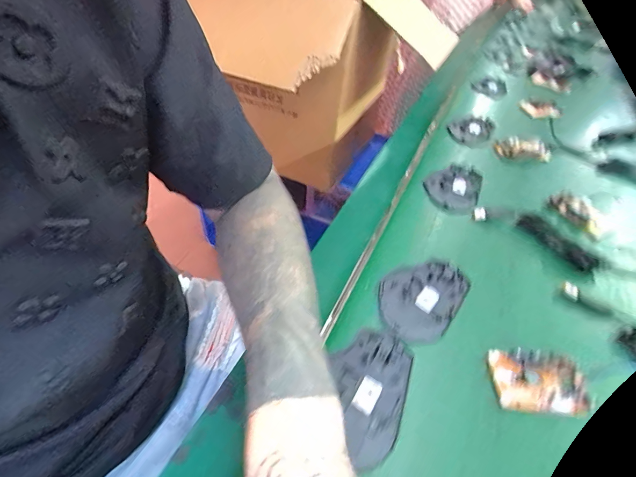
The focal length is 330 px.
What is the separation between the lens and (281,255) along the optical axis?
0.253 meters

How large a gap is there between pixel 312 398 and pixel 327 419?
1.4 centimetres

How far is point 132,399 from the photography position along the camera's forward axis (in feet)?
1.111

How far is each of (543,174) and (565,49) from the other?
3.111ft

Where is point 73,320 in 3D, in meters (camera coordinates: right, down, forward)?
(-0.170, 0.057, 0.231)

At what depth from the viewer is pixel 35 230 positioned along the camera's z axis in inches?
6.87

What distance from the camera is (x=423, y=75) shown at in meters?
1.177

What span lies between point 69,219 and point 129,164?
0.053m

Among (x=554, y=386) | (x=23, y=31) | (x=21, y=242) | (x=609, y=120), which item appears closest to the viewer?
(x=23, y=31)

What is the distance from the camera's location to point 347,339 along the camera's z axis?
0.975 ft

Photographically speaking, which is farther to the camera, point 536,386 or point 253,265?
point 536,386

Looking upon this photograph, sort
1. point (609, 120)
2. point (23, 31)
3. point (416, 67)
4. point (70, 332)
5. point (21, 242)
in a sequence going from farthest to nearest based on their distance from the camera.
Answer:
point (416, 67) → point (609, 120) → point (70, 332) → point (21, 242) → point (23, 31)

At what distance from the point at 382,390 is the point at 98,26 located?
0.981ft

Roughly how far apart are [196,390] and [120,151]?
0.311 meters

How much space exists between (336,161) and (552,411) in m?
0.964

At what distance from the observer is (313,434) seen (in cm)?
17.8

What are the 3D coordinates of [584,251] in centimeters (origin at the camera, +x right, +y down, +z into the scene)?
(31.6, 1.6, 39.4)

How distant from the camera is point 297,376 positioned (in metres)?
0.196

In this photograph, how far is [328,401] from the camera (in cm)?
19.3

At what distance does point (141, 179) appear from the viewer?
236mm

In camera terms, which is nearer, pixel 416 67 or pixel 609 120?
pixel 609 120

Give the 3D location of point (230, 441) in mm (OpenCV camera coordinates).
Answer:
(-62, 143, 235)

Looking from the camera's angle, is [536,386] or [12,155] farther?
[536,386]
